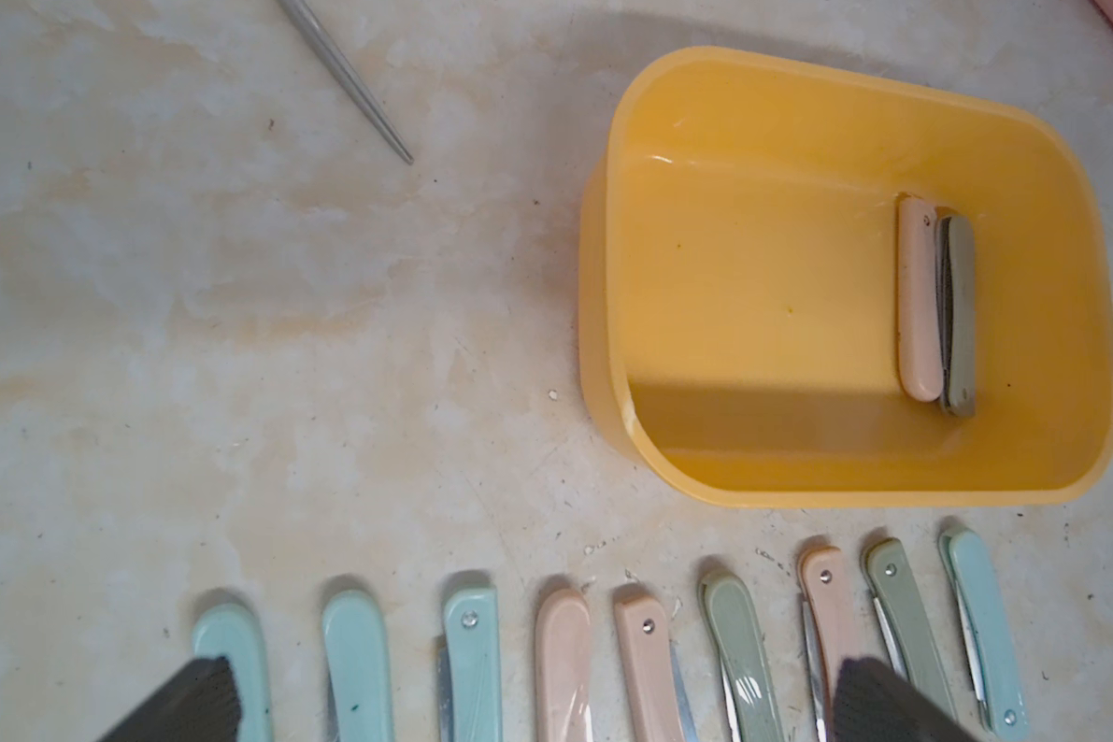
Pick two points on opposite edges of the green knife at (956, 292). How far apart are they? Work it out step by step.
Physical size: about 9.5 cm
Edges: (956, 215), (956, 414)
Apparent size = 414 - 215 = 199 px
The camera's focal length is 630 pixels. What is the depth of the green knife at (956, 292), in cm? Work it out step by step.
Distance = focal length * physical size / apparent size = 630 * 9.5 / 199 = 30.1 cm
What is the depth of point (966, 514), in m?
0.322
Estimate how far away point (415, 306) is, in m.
0.266
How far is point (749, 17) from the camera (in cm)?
33.2
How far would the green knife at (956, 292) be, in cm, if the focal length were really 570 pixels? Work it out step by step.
Distance = focal length * physical size / apparent size = 570 * 9.5 / 199 = 27.2 cm
